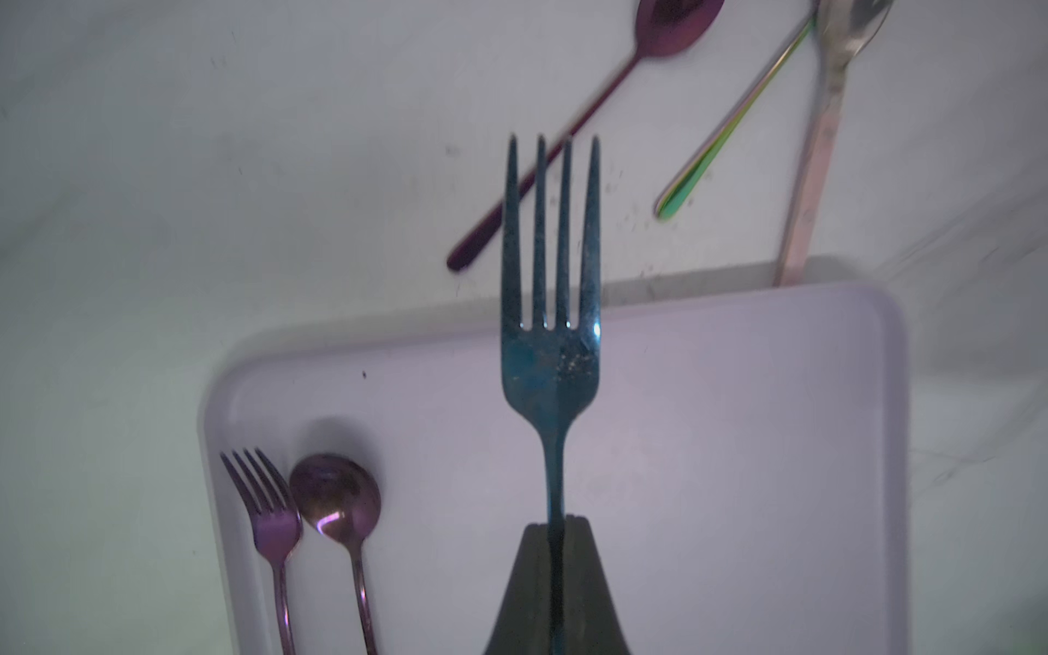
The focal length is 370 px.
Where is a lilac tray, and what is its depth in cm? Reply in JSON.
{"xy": [737, 456], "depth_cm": 22.1}
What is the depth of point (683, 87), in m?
0.210
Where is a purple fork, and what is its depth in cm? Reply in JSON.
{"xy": [271, 506], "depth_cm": 18.4}
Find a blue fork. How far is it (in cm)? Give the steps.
Location: (554, 389)
Edges: (505, 395), (595, 395)
Span in pixels = 595 - 505 = 90 px
Real span ≈ 2.1 cm
Depth = focal length × real span / span in pixels = 370 × 2.1 / 90 = 8.6 cm
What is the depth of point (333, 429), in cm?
19.3
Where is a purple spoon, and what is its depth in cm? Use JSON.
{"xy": [678, 33], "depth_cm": 19.9}
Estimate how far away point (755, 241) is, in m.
0.220
